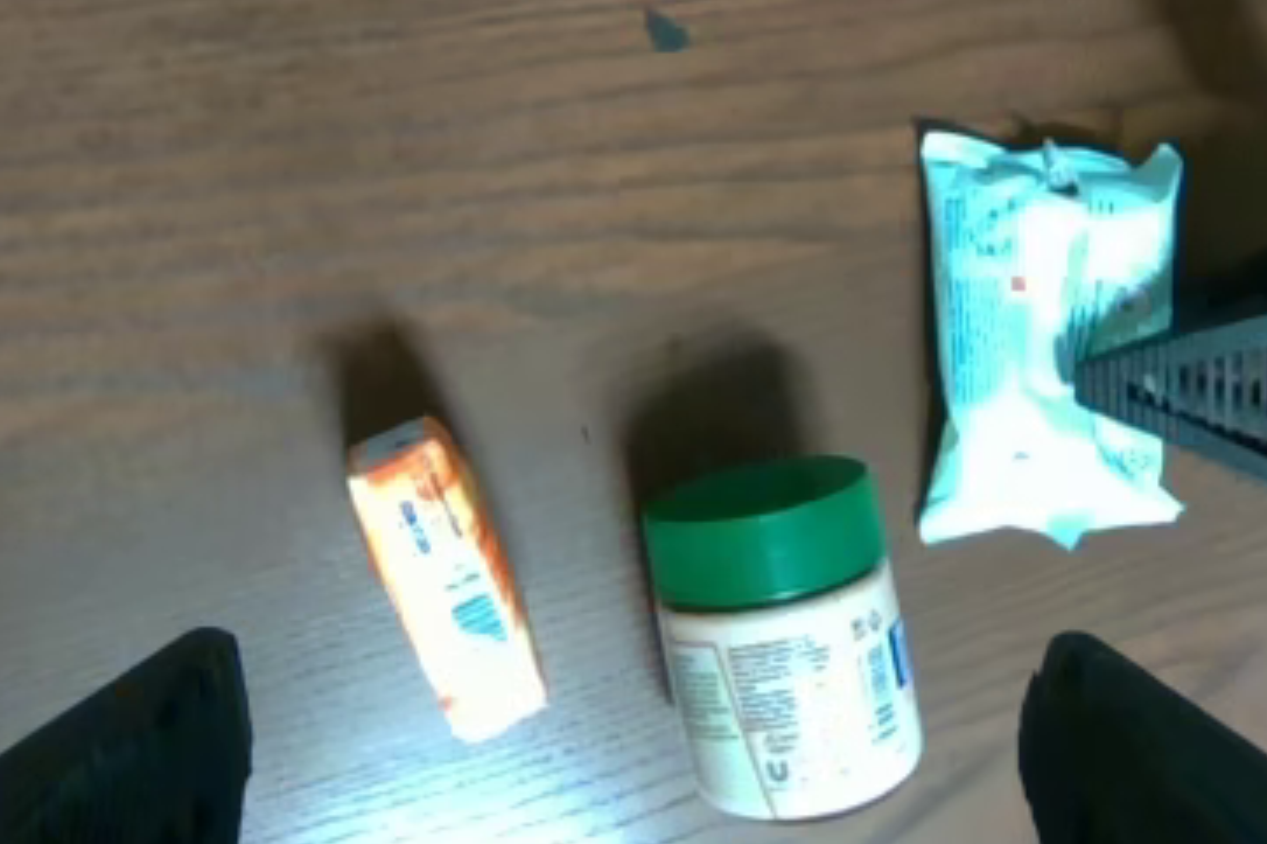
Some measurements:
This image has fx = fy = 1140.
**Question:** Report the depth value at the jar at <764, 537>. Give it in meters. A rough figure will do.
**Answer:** 0.29

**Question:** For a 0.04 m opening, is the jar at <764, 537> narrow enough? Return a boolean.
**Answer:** false

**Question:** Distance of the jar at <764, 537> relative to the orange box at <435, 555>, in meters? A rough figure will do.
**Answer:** 0.08

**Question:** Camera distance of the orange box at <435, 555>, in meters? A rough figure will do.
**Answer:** 0.28

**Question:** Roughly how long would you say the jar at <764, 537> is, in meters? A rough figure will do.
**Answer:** 0.09

